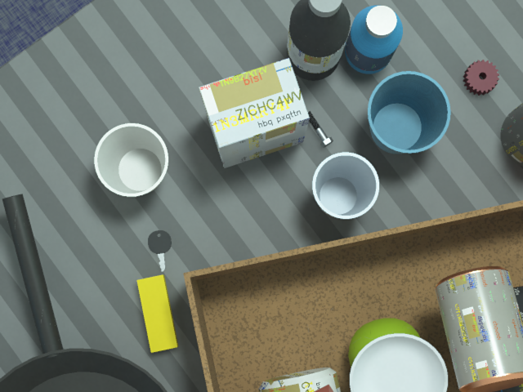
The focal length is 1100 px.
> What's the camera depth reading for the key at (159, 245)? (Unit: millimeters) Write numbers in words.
One thousand one hundred ninety-six millimetres
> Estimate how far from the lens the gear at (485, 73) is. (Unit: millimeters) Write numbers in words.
One thousand one hundred ninety-nine millimetres
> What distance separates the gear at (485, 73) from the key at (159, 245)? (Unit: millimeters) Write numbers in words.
Four hundred two millimetres
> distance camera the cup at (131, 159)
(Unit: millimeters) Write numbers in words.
One thousand two hundred four millimetres
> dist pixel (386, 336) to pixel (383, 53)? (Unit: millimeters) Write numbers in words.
Two hundred eighty-eight millimetres
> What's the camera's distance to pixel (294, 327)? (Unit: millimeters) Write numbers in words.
One thousand one hundred eighty-seven millimetres
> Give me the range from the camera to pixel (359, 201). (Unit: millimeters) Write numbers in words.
One thousand one hundred seventy-three millimetres
